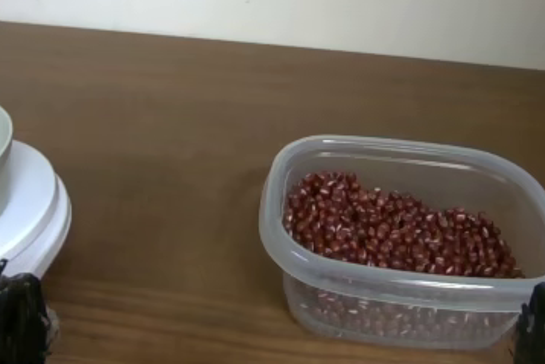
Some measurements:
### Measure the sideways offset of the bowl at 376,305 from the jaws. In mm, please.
43 to the right

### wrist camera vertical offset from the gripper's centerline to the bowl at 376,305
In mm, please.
115 down

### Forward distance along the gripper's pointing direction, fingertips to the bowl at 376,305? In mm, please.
116

